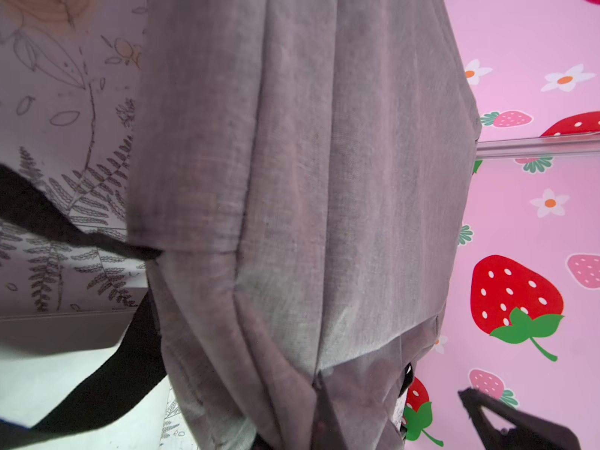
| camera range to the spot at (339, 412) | 0.134 metres |
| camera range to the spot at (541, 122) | 0.552 metres |
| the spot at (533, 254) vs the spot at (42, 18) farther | the spot at (533, 254) |
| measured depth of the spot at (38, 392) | 0.124 metres |
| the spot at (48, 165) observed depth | 0.119 metres |
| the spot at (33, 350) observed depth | 0.121 metres |
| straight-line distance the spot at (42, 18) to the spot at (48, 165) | 0.060 metres |
